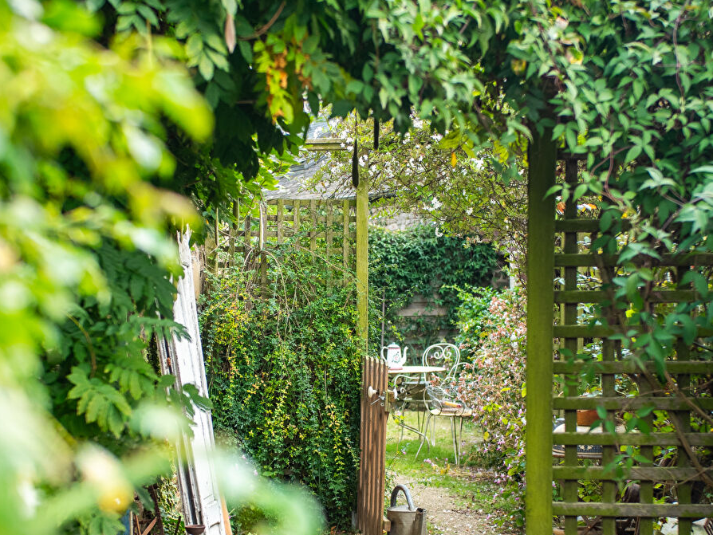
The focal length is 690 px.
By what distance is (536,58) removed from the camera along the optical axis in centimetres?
207

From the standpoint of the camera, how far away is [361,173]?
5.33 metres

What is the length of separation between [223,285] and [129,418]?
130 inches

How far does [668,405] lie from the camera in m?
2.25

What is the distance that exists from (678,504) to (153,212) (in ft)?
7.17

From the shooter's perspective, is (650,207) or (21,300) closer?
(21,300)

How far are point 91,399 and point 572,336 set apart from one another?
1.56m

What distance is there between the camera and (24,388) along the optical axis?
709mm

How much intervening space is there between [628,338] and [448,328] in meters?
8.71

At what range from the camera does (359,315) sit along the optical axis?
524 centimetres

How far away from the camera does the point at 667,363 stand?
2.29 m

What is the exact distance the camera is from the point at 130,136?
664 mm

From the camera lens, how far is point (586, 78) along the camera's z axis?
214cm

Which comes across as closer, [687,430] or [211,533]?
[687,430]

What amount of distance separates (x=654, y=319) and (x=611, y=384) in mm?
267

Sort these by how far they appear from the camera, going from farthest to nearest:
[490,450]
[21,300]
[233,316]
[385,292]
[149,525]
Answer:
[385,292]
[490,450]
[233,316]
[149,525]
[21,300]

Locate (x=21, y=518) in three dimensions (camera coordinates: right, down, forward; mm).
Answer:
(-201, 151, 403)

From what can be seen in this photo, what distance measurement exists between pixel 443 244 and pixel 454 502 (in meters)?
5.49

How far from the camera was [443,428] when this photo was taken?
334 inches

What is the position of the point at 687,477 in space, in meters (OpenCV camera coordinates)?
(1.08, 0.69, 2.23)

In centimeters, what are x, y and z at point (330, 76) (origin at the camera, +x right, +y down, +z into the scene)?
(-7, -52, 195)

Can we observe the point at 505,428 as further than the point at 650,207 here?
Yes

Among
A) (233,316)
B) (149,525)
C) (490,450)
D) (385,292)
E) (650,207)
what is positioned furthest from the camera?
(385,292)
